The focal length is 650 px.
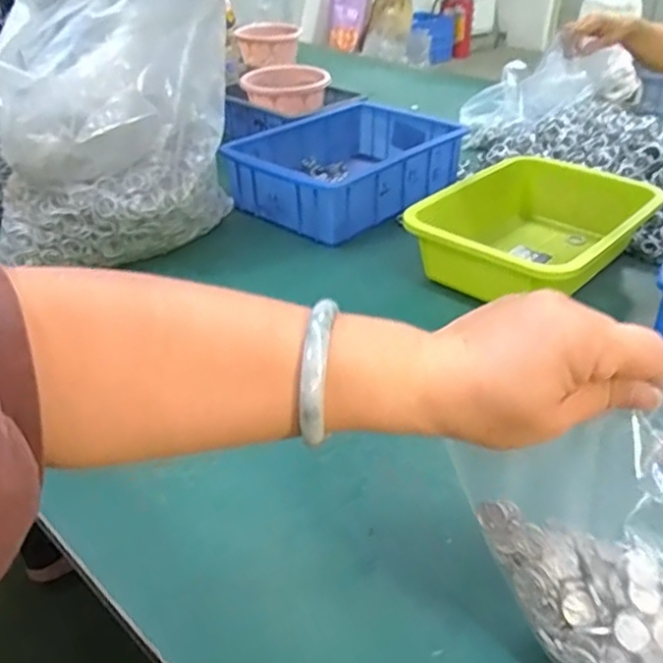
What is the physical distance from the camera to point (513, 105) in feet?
3.48

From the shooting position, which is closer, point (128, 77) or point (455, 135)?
point (128, 77)

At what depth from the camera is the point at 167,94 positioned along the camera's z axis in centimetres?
65.8

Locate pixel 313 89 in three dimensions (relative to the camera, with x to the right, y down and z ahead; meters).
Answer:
(-0.028, -0.388, 1.048)

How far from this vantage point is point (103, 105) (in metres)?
0.62

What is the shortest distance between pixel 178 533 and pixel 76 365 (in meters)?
0.24

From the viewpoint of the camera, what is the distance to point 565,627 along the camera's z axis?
0.33 meters

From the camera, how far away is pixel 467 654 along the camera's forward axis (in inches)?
14.43

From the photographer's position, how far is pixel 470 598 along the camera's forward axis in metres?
0.39

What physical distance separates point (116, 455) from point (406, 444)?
0.27 metres

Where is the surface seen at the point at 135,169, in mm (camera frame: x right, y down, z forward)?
(-202, -167, 674)

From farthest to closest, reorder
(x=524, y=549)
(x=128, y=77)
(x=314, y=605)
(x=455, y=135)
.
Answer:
(x=455, y=135) > (x=128, y=77) > (x=314, y=605) > (x=524, y=549)

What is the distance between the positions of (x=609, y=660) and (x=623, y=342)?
175mm

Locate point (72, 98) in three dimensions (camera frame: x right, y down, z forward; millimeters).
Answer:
(-238, -213, 601)

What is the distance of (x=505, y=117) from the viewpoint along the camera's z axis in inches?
41.65

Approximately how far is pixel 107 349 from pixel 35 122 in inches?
17.14

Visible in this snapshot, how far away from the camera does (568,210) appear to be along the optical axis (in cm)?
81.9

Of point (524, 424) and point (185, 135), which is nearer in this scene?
point (524, 424)

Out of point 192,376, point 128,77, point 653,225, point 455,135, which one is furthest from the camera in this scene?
point 455,135

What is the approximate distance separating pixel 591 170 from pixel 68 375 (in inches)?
28.34

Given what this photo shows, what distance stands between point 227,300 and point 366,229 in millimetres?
543

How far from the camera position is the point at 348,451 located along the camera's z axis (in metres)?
0.49

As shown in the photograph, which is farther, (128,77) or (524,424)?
(128,77)
